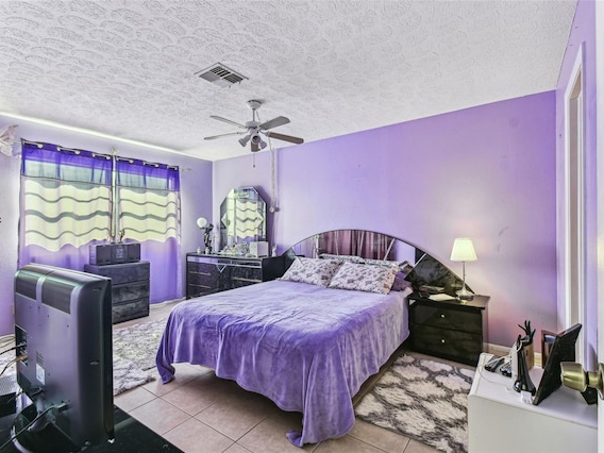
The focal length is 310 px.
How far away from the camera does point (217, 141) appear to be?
4.62m

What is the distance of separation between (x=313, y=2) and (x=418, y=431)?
2685 millimetres

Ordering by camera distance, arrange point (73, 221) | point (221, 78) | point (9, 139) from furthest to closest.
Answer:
point (73, 221) > point (9, 139) > point (221, 78)

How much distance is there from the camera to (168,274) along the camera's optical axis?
527cm

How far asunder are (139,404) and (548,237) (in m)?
3.77

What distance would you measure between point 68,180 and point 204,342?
3.17m

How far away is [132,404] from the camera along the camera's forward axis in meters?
2.31

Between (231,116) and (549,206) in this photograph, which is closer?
(549,206)

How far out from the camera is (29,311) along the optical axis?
986 millimetres

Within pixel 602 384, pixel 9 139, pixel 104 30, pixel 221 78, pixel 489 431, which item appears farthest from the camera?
pixel 9 139

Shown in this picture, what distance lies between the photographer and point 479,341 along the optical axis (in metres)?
2.81

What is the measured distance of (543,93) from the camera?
2888 mm

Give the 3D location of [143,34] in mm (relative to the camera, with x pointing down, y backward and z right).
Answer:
(-1278, -2092, -1056)

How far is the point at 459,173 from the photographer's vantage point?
3352 millimetres

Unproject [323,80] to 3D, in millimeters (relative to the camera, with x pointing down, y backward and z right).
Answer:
(-1277, -2699, 194)

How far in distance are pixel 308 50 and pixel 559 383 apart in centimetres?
243

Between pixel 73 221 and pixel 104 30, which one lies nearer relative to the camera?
pixel 104 30

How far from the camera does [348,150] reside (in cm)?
419

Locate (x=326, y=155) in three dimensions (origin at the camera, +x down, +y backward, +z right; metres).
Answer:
(-1.01, -4.39, 0.36)

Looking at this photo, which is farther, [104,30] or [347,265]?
[347,265]

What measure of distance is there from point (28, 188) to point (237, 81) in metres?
3.01

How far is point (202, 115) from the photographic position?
357 centimetres

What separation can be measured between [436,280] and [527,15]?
2.47 metres
